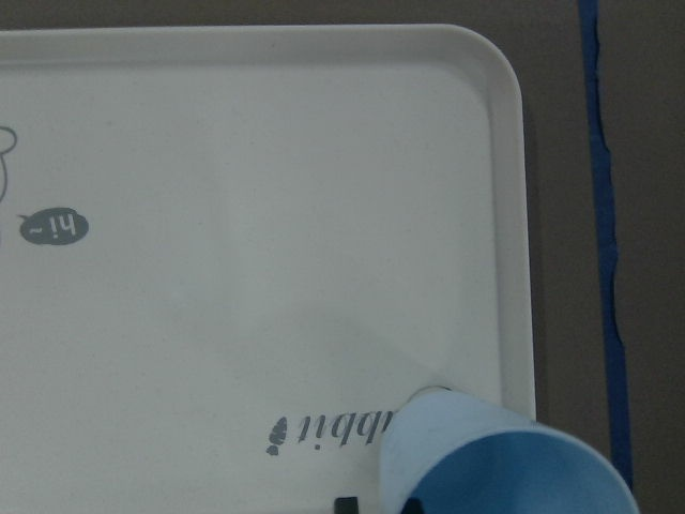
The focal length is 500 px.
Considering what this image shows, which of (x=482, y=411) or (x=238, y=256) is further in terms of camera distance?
(x=238, y=256)

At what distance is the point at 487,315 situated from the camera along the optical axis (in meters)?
0.227

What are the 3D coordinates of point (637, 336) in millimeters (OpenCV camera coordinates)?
(138, 36, 232)

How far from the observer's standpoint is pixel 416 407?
0.211 metres

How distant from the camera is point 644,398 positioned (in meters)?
0.232

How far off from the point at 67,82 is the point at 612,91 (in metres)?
0.246

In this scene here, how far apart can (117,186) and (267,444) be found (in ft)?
0.427

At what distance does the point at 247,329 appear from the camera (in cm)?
21.9

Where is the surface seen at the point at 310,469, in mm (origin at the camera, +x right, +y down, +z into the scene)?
(-14, 93, 220)

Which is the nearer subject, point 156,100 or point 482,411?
point 482,411

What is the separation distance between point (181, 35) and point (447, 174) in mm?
130

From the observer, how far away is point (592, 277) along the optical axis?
0.231m

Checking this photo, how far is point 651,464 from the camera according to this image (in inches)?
9.12

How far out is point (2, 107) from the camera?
212mm

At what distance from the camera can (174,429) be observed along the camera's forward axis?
0.216m

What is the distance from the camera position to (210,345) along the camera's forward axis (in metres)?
0.218

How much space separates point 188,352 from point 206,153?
8.7cm

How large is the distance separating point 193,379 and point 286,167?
0.102 metres

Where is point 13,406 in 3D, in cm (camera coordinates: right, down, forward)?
(-14.1, 6.3, 21.1)

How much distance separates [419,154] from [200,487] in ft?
0.577
